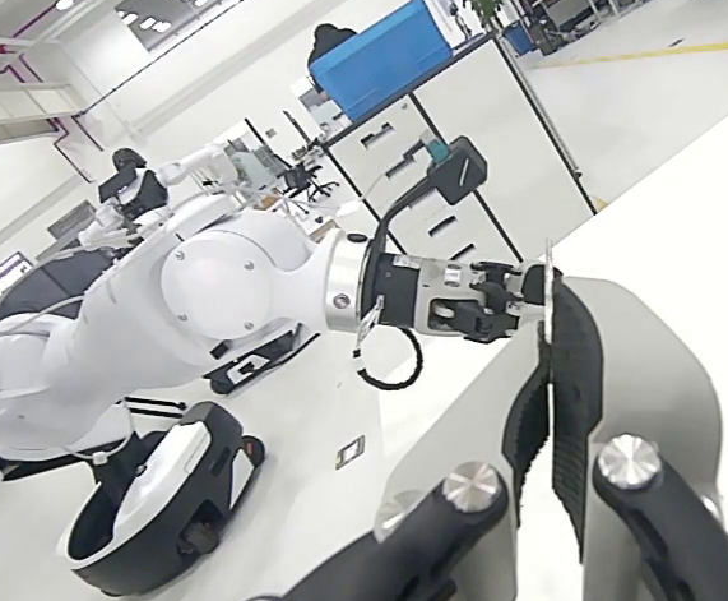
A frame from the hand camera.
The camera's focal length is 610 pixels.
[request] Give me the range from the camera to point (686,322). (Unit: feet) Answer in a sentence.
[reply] The depth is 1.4 feet.
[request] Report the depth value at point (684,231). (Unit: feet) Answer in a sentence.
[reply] It's roughly 1.8 feet from the lens.
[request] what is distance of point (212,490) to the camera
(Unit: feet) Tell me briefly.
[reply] Depth: 9.1 feet.
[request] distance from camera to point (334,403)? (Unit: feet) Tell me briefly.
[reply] Close to 10.1 feet.
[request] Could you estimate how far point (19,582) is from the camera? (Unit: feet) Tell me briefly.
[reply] Close to 12.8 feet.
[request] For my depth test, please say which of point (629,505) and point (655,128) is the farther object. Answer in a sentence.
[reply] Point (655,128) lies farther out.
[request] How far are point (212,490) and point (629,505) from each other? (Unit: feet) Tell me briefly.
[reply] Around 9.5 feet, point to point.
